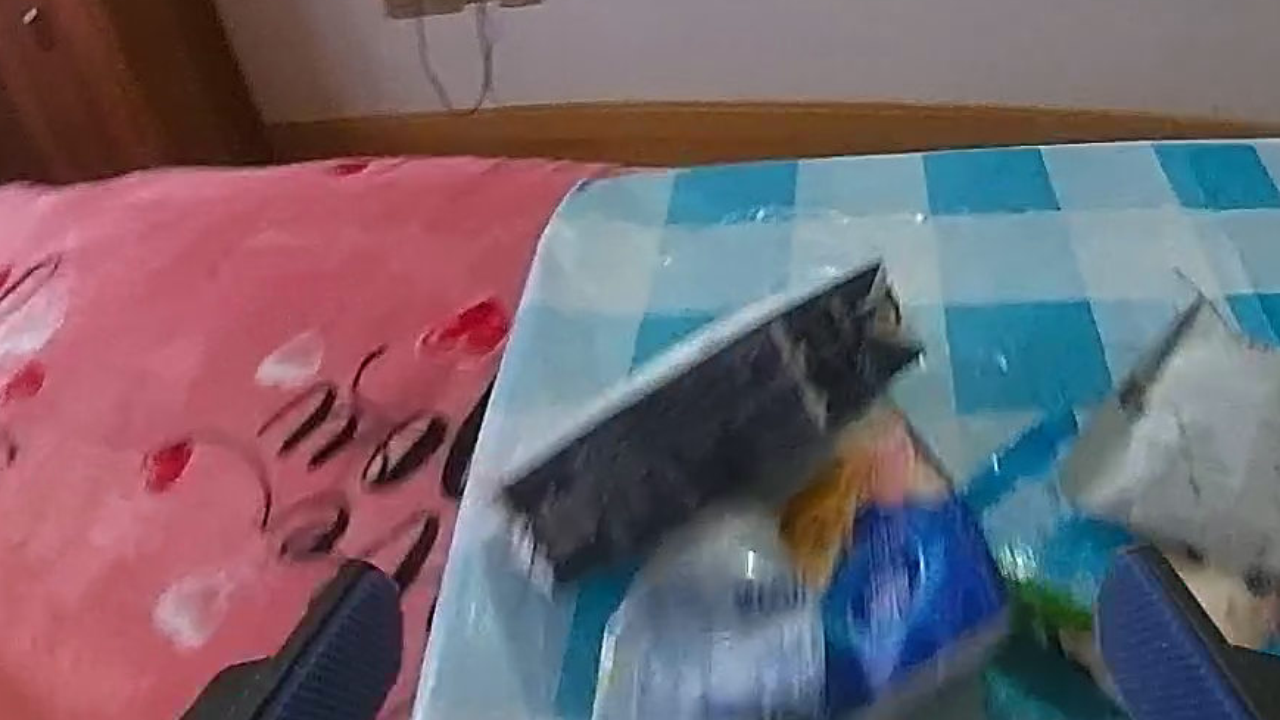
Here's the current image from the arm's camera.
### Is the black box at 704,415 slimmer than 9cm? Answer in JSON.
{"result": true}

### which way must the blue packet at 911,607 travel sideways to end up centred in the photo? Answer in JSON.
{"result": "left"}

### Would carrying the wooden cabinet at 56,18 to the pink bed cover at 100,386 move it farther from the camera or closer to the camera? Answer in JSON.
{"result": "closer"}

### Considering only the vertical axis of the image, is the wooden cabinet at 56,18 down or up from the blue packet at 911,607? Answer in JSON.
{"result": "up"}

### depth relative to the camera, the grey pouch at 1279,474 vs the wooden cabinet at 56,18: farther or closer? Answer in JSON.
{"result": "closer"}

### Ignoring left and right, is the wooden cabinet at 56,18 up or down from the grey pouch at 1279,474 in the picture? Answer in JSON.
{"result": "up"}

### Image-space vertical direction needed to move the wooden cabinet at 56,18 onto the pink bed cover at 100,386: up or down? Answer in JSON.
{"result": "down"}

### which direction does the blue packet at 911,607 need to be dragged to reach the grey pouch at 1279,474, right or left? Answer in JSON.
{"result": "right"}

